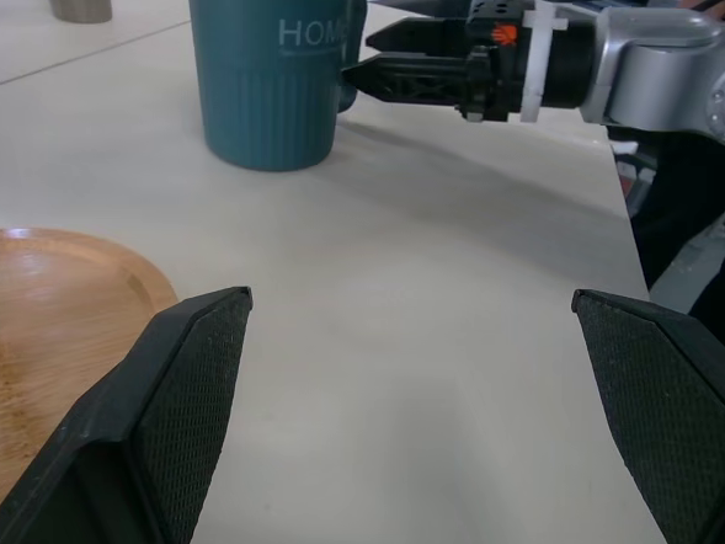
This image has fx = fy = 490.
Input: which is nearer, the point at [111, 348] or the point at [650, 462]
Options: the point at [111, 348] | the point at [650, 462]
Output: the point at [650, 462]
Input: Is it the case that the point at [586, 105] is closer to the camera than the point at [174, 382]?
Options: No | Yes
Output: No
Input: Between the point at [650, 462] and the point at [640, 37], what's the distance?
Options: 23cm | 16cm
Output: 23cm
Input: What is the distance between the camera and the point at [671, 411]?
Options: 4cm | 7cm
Output: 7cm
Input: hey which is further back, the point at [640, 37] or the point at [483, 158]
Options: the point at [483, 158] | the point at [640, 37]
Output: the point at [483, 158]
Input: Give me the direct distance from the point at [483, 158] to the point at [111, 348].
Options: 14cm | 24cm
Output: 24cm
